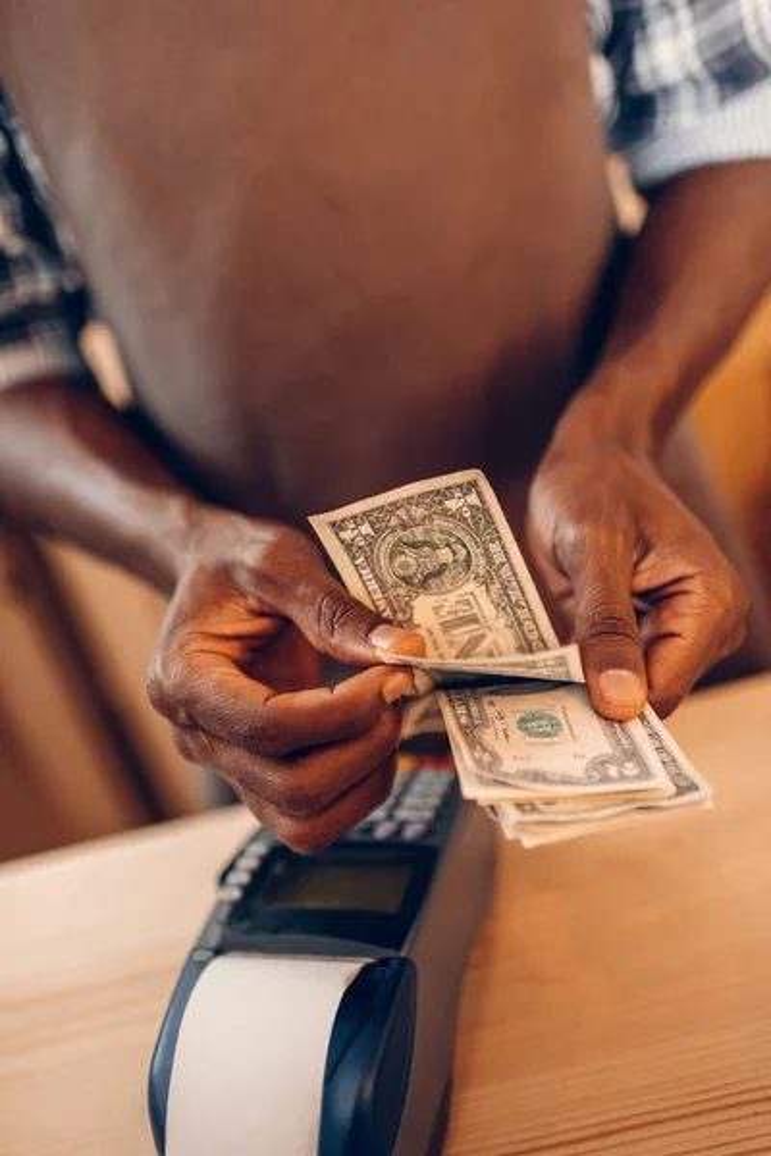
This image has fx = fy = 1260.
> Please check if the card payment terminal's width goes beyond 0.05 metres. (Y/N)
Y
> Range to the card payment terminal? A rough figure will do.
about 0.39 metres
